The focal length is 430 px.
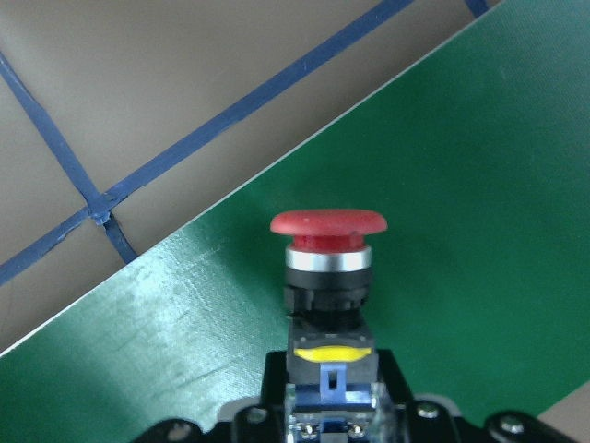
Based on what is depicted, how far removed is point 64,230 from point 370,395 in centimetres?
20.1

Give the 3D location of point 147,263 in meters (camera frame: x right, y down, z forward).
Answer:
(-0.063, 0.018, 0.175)

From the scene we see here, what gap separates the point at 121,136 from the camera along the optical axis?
24.3 cm

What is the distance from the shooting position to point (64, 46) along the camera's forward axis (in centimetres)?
24.0

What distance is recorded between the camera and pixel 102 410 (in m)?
0.178

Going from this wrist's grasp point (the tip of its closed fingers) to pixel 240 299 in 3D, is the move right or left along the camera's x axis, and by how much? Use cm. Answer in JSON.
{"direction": "left", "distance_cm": 3.6}

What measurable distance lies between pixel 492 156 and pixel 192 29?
0.574 feet

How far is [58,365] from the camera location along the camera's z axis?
0.177 meters

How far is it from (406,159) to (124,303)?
0.129 m

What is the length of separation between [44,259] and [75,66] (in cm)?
11.2

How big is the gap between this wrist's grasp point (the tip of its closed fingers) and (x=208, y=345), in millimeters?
52

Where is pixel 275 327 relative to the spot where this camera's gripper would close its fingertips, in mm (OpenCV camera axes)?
(-21, -15, 16)

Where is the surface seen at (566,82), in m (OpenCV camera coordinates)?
(0.107, -0.055, 0.170)

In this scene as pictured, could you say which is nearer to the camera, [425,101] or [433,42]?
[425,101]

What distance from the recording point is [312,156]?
0.172 m

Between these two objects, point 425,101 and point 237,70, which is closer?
point 425,101

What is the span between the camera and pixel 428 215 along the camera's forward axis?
173mm

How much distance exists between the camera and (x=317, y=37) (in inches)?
9.45

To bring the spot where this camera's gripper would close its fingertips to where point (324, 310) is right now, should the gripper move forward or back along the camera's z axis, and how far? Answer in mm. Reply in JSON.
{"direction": "back", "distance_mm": 21}

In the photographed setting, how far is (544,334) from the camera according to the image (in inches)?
6.85

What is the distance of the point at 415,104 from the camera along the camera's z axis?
17.1cm

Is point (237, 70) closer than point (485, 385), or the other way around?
point (485, 385)

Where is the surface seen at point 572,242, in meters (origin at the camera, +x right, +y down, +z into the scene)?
(0.110, 0.010, 0.173)

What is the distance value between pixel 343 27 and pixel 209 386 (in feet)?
0.650

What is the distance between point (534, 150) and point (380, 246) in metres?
0.073
